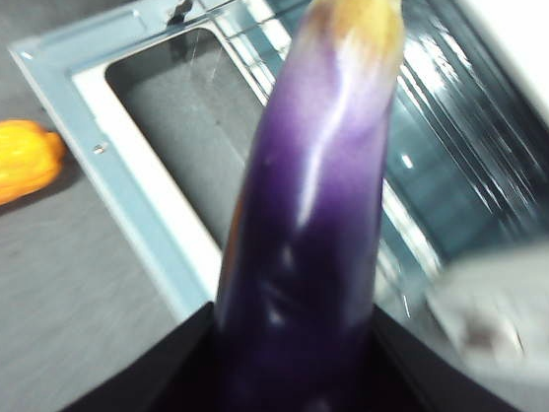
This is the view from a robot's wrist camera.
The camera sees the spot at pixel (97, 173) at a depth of 292 millimetres.
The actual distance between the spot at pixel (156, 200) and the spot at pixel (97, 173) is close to 40 millimetres.
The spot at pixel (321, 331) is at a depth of 83 millimetres.
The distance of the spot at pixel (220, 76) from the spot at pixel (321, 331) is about 316 millimetres.
